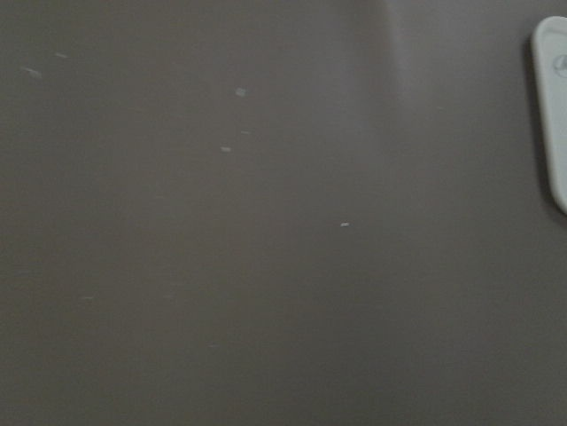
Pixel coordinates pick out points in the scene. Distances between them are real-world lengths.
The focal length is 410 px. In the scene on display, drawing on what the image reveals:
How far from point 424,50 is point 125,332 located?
0.367m

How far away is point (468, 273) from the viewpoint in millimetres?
367

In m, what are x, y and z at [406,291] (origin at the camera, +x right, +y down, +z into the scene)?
(0.104, 0.065, 0.351)

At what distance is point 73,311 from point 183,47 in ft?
0.750

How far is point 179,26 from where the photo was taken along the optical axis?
1.156 ft

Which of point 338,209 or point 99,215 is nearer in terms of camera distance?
point 99,215

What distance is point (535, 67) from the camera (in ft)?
1.398

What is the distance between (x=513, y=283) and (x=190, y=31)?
36.3cm

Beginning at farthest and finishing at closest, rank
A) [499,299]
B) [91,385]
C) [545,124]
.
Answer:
[545,124] > [499,299] > [91,385]

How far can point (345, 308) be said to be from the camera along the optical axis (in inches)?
13.29

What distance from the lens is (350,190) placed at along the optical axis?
358mm

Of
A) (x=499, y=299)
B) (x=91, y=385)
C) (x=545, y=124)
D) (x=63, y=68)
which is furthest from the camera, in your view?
(x=545, y=124)

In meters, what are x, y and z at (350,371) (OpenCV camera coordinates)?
(0.053, 0.125, 0.330)

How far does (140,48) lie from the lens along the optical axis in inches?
13.46

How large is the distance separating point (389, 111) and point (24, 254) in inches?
12.65

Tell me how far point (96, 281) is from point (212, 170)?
0.121 meters

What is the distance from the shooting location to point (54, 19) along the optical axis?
331 millimetres

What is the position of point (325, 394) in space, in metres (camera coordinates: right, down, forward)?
(0.033, 0.140, 0.323)

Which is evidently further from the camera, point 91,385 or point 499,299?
point 499,299

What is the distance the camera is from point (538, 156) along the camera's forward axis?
0.406 metres

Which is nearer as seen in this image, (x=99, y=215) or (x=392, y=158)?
(x=99, y=215)

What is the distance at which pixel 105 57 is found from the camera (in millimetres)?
334
